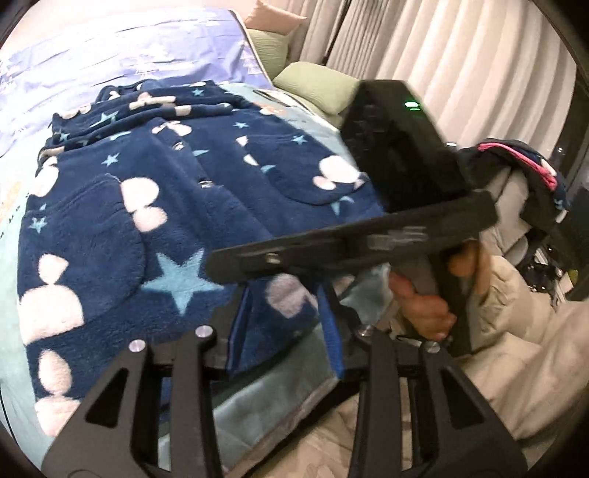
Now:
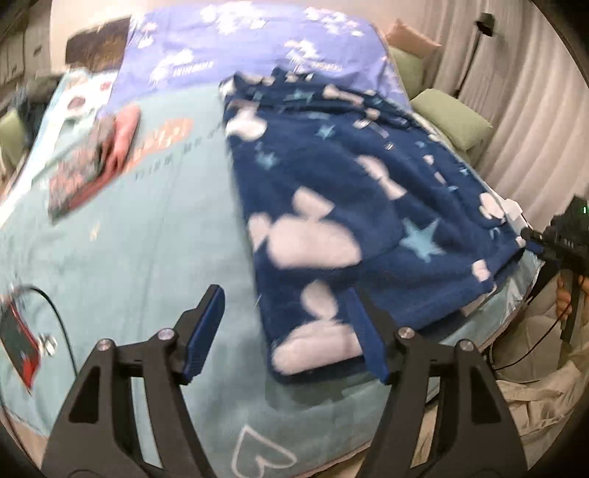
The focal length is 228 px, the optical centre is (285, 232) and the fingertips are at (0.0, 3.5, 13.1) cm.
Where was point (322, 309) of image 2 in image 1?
[54, 383]
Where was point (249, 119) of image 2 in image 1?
[46, 171]
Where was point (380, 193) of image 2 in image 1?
[128, 229]
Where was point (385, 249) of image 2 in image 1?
[115, 302]
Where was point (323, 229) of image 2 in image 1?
[52, 297]
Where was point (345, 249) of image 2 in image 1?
[68, 314]
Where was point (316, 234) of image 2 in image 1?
[46, 303]
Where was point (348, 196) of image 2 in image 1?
[88, 246]
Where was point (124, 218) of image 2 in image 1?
out of view
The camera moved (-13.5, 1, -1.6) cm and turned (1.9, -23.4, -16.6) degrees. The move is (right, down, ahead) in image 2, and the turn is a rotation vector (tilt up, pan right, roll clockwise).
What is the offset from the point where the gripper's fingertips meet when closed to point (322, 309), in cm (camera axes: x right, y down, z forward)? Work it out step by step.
In image 1: (54, 383)
Lens distortion: too large to triangulate
Depth by eye ≈ 12.1 cm
Right of the camera ≈ 2.1 cm
Down from the camera ≈ 4.3 cm
Offset = (right, down, depth) - fingertips = (2.1, 4.3, 12.1) - (0.0, 3.5, 13.1) = (2.1, 0.8, -1.0) cm
Would the fingertips close on that exact spot? maybe
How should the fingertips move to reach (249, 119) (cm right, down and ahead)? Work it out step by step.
In image 1: (46, 171)
Lens distortion: too large to triangulate
Depth by eye ≈ 28.0 cm
Right of the camera ≈ -4.8 cm
Down from the camera ≈ -15.4 cm
Offset = (right, down, depth) - fingertips = (-4.8, -15.4, 28.0) - (0.0, 3.5, 13.1) = (-4.8, -18.9, 14.9) cm
Would the fingertips close on that exact spot? no
